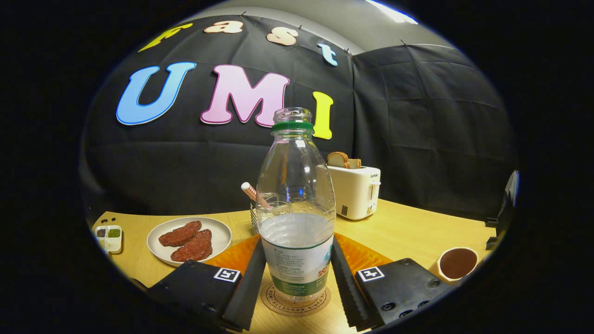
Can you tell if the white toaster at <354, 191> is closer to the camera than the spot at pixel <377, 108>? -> yes
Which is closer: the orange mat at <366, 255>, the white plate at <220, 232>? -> the orange mat
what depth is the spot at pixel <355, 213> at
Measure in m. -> roughly 0.394 m
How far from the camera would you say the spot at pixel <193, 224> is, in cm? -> roughly 29.0 cm
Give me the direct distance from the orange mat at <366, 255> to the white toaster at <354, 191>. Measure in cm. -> roughly 30.9 cm
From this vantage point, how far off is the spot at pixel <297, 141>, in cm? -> roughly 10.6 cm
